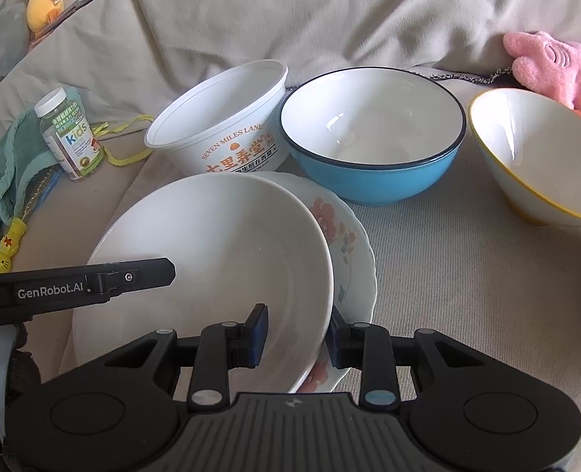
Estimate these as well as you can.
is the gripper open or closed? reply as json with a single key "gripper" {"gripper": "open"}
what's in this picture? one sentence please a black gripper is reaching around the edge of a large white dish, with a floral-patterned dish, several bowls, a small bottle and a pink plush toy on beige fabric behind it.
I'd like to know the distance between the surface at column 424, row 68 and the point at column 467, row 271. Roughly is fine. About 0.32 m
